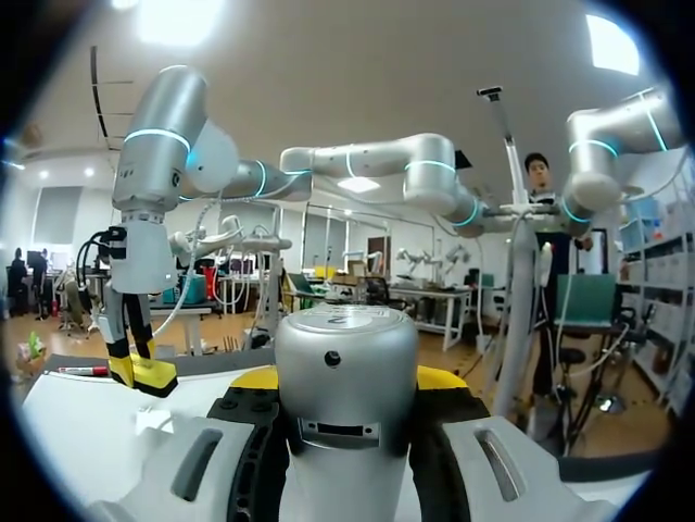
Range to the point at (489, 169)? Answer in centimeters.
278.8 cm.
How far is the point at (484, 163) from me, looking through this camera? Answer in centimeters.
266.2 cm.
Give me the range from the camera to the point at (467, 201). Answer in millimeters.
580 mm.
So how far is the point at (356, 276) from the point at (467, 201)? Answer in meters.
3.700 m.
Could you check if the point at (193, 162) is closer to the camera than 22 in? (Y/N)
Y.
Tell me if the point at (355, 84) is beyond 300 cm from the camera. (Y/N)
N.
